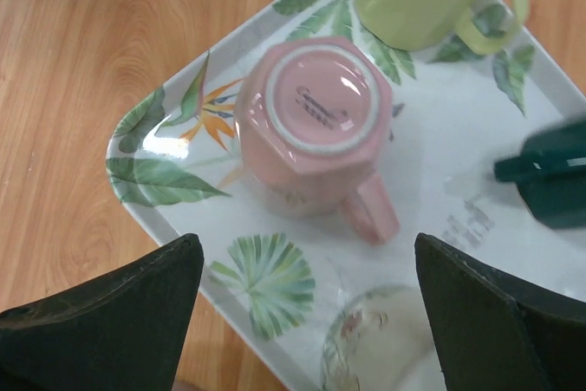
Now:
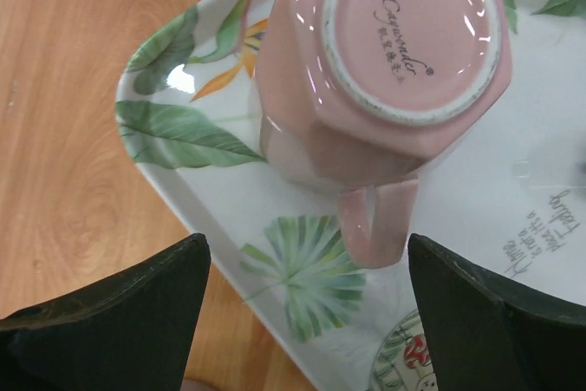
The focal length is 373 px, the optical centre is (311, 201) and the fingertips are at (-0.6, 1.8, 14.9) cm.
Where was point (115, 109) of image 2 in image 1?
[106, 165]
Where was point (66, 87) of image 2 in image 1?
[70, 153]
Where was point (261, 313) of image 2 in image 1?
[230, 319]
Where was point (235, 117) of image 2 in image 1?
[198, 163]
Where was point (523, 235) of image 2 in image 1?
[446, 236]
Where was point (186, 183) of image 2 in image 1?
[163, 217]
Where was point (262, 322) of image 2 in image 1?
[231, 326]
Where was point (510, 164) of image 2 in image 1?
[427, 180]
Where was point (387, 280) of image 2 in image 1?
[334, 282]
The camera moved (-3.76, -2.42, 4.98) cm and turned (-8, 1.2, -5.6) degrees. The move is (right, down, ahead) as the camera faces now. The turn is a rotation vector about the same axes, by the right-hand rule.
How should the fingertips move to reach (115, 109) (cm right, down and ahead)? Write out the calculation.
Match in image 1: (106, 165)
Lens distortion: small
With the camera's turn undone = (106, 165) rotated by (8, -1.2, 5.6) degrees = (97, 89)
Shift in y = 89 − 109 = -20 px
Pixels from centre = 89 − 201 = -112 px
Depth = (focal length × move down − pixels from centre × move ahead) / shift = (373 × (-2.42) − (-112) × 4.98) / (-20) = (-902.66 − (-557.76)) / (-20) = -344.9 / (-20) = 17.2 cm
Right of the camera = (x − centre x) × depth / focal length = (115 − 311) × 17.2 / 373 = -9.0 cm
Down from the camera = (y − centre y) × depth / focal length = (109 − 201) × 17.2 / 373 = -4.2 cm
From the fingertips = (right, down, depth) − fingertips = (-9.0, -4.2, 17.2) − (-0.6, 1.8, 14.9) = (-8.4, -6.0, 2.3) cm
Between the fingers? no
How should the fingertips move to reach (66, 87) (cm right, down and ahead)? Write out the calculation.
Match in image 1: (70, 153)
Lens distortion: small
With the camera's turn undone = (70, 153) rotated by (8, -1.2, 5.6) degrees = (59, 73)
Shift in y = 73 − 87 = -14 px
Pixels from centre = 73 − 201 = -128 px
Depth = (focal length × move down − pixels from centre × move ahead) / shift = (373 × (-2.42) − (-128) × 4.98) / (-14) = (-902.66 − (-637.44)) / (-14) = -265.22 / (-14) = 18.9 cm
Right of the camera ≈ -12.6 cm
Down from the camera ≈ -5.9 cm
From the fingertips = (right, down, depth) − fingertips = (-12.6, -5.9, 18.9) − (-0.6, 1.8, 14.9) = (-12.0, -7.7, 4.0) cm
Between the fingers? no
